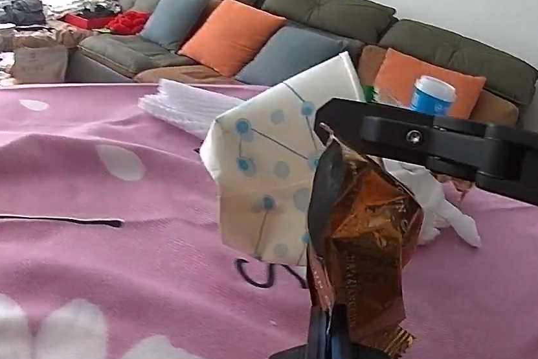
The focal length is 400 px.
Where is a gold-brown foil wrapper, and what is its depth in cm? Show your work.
Pixel: (364, 246)
Opposite edges: (309, 245), (412, 252)
Apparent size = sqrt((412 - 309)^2 + (252 - 245)^2) = 103 px
Real size ≈ 2.9 cm
Depth = focal length * real size / apparent size = 400 * 2.9 / 103 = 11.3 cm
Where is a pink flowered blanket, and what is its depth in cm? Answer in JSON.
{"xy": [180, 343], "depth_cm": 14.4}
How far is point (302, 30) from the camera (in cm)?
152.8
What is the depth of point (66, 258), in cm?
15.4
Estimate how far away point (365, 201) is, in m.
0.107
